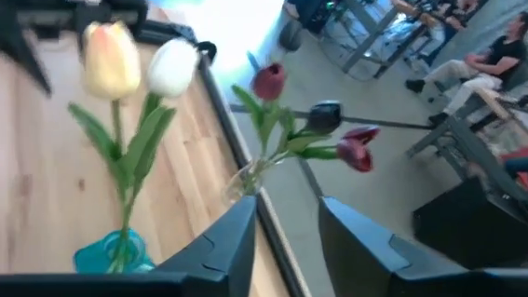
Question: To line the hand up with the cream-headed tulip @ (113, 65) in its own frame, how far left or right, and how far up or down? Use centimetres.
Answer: 10.6 to the left, then 4.5 up

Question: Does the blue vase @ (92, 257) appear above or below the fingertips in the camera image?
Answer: Below

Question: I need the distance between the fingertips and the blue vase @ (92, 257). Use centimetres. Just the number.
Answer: 30.1

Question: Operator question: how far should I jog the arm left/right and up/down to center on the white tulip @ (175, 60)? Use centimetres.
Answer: 8.0 to the left, then 4.6 up

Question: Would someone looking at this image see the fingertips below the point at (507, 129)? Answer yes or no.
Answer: Yes

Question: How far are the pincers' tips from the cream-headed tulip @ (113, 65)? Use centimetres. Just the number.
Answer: 15.3

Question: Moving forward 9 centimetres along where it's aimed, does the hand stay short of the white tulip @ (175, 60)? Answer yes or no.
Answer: Yes

